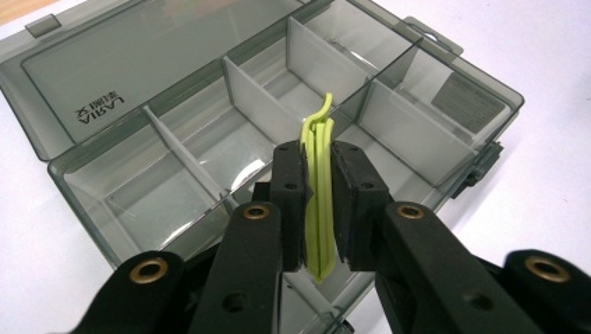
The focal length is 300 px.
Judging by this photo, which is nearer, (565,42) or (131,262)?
(131,262)

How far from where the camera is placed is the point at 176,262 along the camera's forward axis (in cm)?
6.2

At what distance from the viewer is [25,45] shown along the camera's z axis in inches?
8.07

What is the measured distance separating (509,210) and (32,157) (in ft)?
0.911

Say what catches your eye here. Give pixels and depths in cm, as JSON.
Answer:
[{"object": "thin yellow-green plastic strip", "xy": [318, 137], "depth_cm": 9.5}]

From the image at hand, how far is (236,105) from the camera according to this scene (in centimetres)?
19.1

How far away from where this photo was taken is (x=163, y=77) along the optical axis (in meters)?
0.200

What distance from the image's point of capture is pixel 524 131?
197mm

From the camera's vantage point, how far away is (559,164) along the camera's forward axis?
0.613 feet

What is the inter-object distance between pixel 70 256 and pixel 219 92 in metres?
0.122

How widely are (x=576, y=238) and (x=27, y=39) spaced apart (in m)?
0.365

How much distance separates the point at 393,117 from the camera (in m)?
0.164

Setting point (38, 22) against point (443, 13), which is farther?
point (443, 13)

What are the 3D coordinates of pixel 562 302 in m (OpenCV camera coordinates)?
(0.045, 0.023, 0.050)

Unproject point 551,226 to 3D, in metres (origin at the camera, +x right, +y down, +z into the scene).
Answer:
(0.144, 0.033, 0.169)

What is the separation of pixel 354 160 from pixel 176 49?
0.177 metres

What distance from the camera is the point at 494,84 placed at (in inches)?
6.33

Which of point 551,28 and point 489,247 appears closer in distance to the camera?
point 489,247
